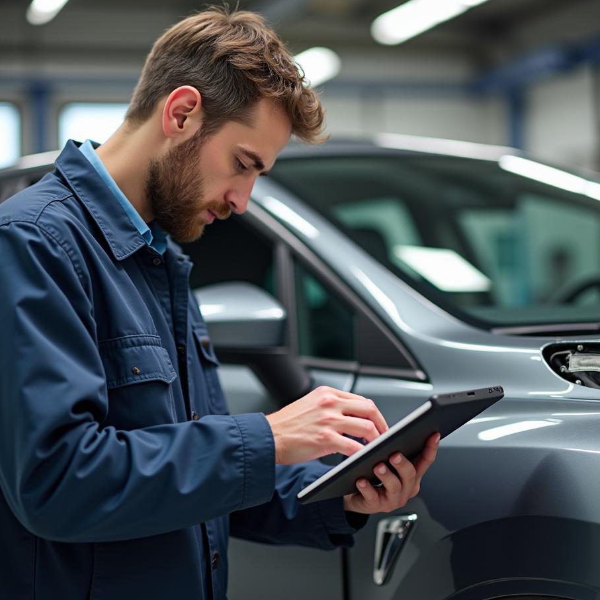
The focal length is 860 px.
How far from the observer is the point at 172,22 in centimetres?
1013

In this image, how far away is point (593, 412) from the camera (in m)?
1.28

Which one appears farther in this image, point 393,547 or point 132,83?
point 132,83

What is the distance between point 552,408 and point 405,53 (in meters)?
10.6

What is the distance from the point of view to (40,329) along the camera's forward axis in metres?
1.01

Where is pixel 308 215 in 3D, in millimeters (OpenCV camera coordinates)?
(18, -178, 1813)

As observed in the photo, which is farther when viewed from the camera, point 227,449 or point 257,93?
point 257,93

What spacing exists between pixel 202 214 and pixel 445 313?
1.74ft

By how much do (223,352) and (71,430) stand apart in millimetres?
774

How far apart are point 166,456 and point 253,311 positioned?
0.60m

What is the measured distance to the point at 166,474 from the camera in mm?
1026

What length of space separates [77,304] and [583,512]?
0.73 meters

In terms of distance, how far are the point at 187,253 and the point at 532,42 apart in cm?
986

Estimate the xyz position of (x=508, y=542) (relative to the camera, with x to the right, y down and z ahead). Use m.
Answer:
(0.30, 0.35, 1.25)

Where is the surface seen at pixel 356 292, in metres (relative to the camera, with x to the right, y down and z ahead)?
(0.11, -0.02, 1.64)

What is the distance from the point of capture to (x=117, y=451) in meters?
1.02

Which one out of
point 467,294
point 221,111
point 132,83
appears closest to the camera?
point 221,111

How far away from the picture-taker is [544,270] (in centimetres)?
1068

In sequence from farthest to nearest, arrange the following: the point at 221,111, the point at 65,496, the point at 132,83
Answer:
the point at 132,83, the point at 221,111, the point at 65,496

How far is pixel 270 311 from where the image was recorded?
63.2 inches

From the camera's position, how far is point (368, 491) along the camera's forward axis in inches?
47.3

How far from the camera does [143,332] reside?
3.87 ft
